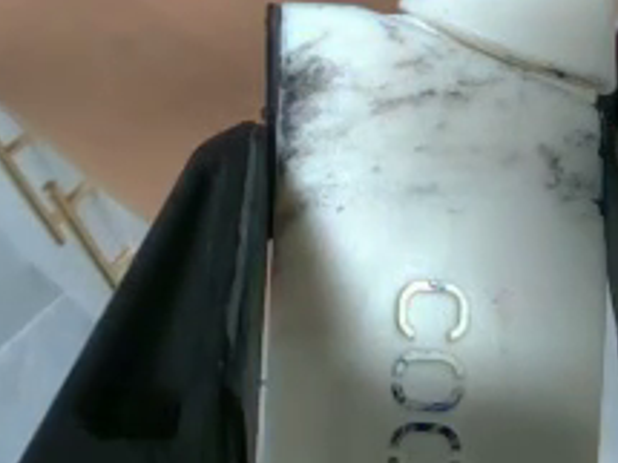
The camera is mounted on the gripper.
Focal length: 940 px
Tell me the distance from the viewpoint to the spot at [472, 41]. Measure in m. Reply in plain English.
Its depth is about 0.138 m.

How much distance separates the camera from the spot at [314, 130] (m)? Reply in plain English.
Roughly 0.137 m from the viewpoint.

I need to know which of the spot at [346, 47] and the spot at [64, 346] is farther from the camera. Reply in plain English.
The more distant is the spot at [64, 346].

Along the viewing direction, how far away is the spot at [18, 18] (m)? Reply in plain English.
It's roughly 0.712 m from the lens.

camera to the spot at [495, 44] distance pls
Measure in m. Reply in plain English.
0.137 m.

